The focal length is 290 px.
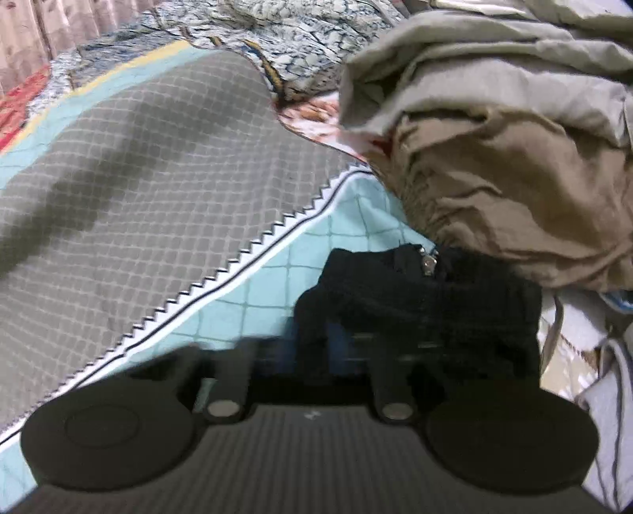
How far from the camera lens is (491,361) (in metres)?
0.072

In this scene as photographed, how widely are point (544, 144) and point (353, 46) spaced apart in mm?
251

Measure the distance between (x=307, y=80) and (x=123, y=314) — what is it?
0.876ft

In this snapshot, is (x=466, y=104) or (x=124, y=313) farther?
(x=124, y=313)

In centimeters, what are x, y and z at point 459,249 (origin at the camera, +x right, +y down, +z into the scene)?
(7.0, -0.2, 13.0)

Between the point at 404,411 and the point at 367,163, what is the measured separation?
17.1 cm

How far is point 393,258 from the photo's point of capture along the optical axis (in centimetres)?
15.3

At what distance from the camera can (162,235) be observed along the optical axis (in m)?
0.183

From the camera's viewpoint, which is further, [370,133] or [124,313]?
[370,133]

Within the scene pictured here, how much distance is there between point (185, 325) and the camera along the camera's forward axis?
0.147 m

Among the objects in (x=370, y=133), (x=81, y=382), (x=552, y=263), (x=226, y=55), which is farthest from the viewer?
(x=226, y=55)

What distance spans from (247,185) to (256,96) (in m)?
0.112

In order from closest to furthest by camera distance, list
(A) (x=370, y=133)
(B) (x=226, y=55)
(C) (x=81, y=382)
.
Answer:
(C) (x=81, y=382)
(A) (x=370, y=133)
(B) (x=226, y=55)

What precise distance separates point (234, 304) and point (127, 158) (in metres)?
0.164

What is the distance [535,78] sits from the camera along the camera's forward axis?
0.270ft

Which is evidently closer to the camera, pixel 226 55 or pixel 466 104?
pixel 466 104

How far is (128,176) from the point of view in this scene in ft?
0.680

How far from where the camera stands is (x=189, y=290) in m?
0.160

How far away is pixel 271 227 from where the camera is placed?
7.15 inches

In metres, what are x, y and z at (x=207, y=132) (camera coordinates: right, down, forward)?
(-0.092, -0.106, 0.233)

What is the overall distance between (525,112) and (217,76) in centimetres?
24.9

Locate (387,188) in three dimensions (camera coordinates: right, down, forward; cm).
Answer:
(4.7, -4.1, 17.9)

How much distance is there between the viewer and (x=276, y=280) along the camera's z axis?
160 millimetres
